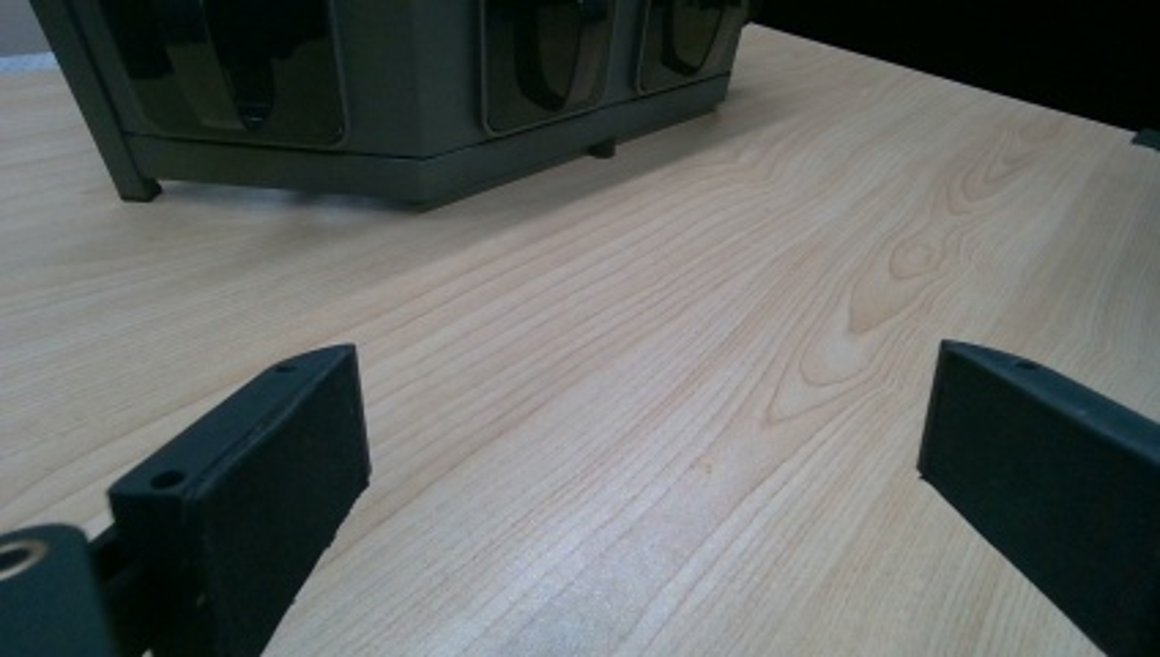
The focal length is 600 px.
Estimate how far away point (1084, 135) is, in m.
0.478
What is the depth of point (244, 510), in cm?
6.4
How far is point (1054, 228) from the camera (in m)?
0.346
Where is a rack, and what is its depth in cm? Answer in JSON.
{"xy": [340, 94], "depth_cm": 23.8}
